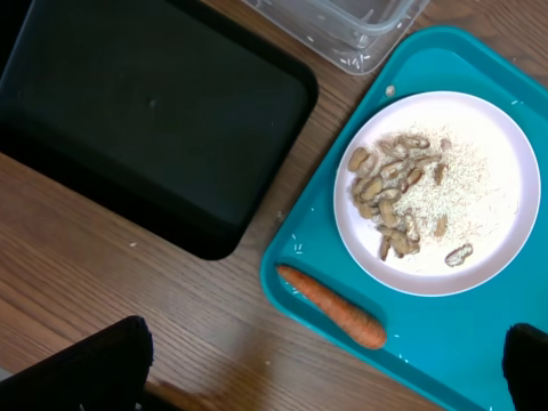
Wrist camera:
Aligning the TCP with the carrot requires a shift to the right.
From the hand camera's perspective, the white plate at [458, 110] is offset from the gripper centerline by 0.4 cm up.
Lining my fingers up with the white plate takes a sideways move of 11.6 cm to the right.
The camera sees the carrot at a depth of 35.0 cm.
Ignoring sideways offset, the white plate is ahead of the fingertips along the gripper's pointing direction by 26.6 cm.
